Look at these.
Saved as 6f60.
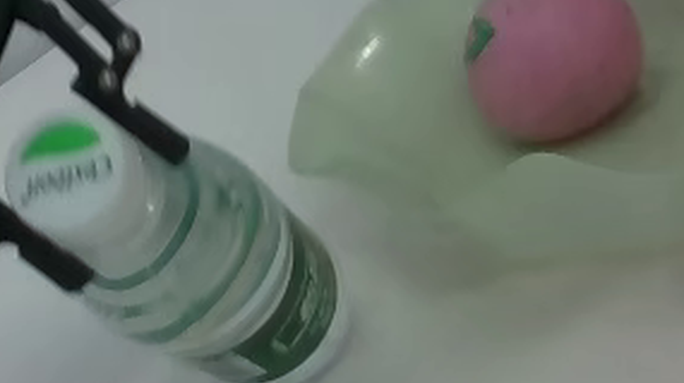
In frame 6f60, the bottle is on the left.
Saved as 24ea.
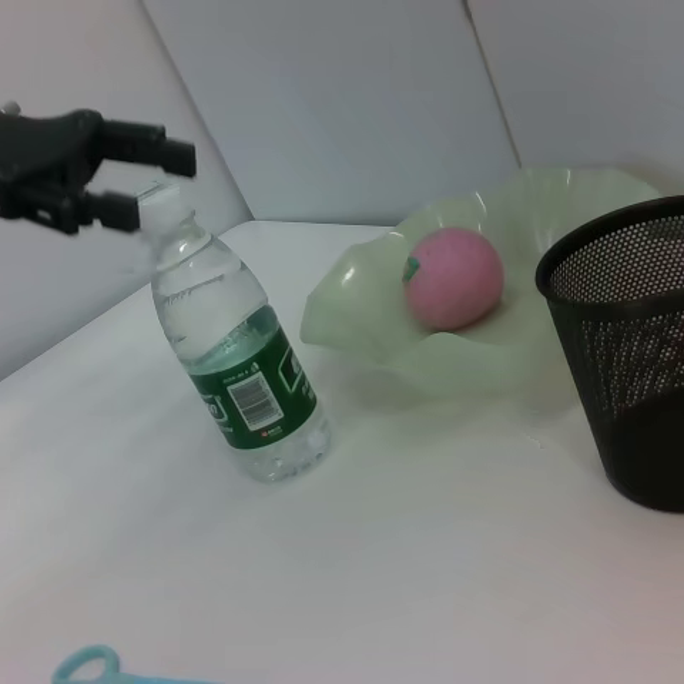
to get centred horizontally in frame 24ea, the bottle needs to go right.
